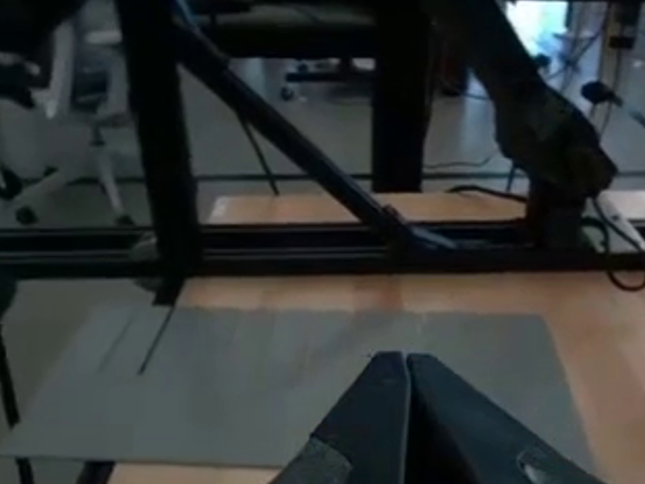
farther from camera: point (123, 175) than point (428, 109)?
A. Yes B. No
A.
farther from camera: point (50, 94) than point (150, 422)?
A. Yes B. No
A.
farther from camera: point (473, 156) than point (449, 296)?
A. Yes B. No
A.
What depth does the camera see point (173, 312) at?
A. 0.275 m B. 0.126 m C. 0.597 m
C.
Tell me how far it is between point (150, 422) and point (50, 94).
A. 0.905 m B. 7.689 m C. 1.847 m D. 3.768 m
C.
